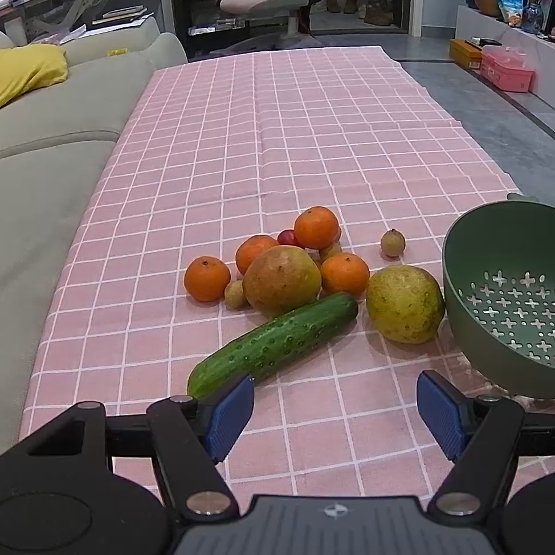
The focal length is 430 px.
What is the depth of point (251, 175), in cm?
55.7
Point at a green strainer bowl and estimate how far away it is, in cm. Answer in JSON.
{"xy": [546, 300], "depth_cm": 39.7}
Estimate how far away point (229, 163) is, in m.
0.58
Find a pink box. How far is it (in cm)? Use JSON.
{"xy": [505, 69], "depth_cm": 184.7}
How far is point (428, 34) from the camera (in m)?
2.73
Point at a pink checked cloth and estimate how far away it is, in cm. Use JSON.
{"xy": [229, 146], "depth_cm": 62.1}
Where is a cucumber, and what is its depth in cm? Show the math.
Position in the image: (270, 346)
Edge pixels: (260, 326), (283, 367)
Size in the image = √((283 - 260)² + (367 - 326)²) = 47 px
Physical size ≈ 3.7 cm
Depth = focal length × physical size / size in the image = 430 × 3.7 / 47 = 33.9 cm
